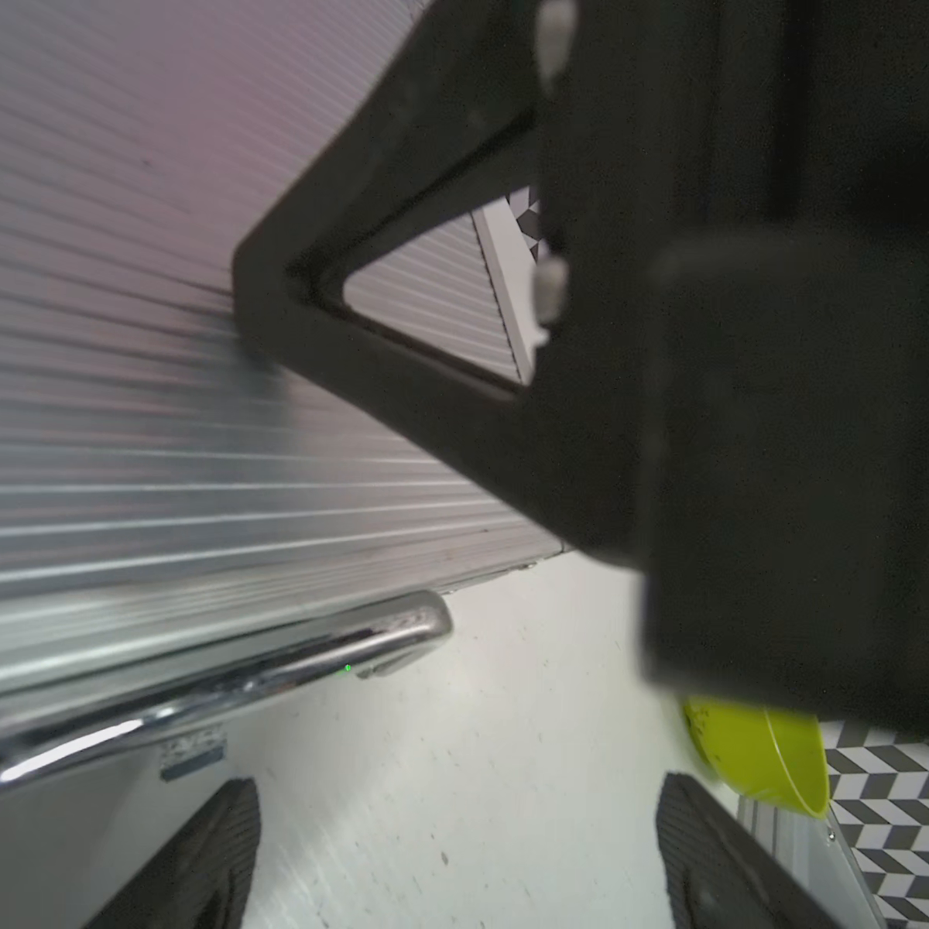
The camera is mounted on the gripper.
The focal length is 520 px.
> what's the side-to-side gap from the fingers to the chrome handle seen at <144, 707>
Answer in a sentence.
The side offset from the fingertips to the chrome handle seen at <144, 707> works out to 37 millimetres left.
